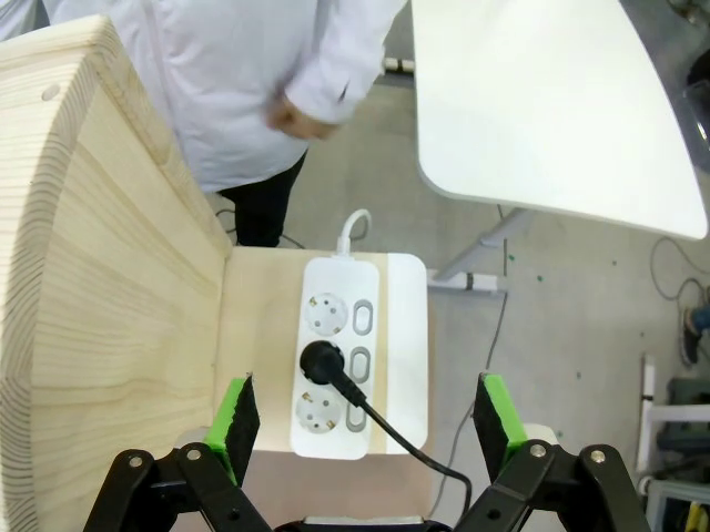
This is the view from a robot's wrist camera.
<question>Work out how far the spot at <657, 436> is from the camera's viewpoint. Use centimeters.</question>
<answer>131.7</answer>
<question>I need to know which is nearer the camera, the spot at <576, 149> or the spot at <346, 231>.</question>
<answer>spot at <346, 231></answer>
<question>distance from camera to the spot at <331, 228> (centimeters)?</question>
<answer>144.4</answer>
<question>Does the spot at <627, 69> fall at a range of less than 100 cm from the camera? Reply YES or NO.</question>
<answer>YES</answer>
<question>I'd like to know which is nearer the camera: the spot at <101, 429> or the spot at <374, 197>.</question>
<answer>spot at <101, 429></answer>
<question>how far the spot at <331, 228> from the spot at <657, 436>
Use centimeters.</question>
<answer>168.0</answer>
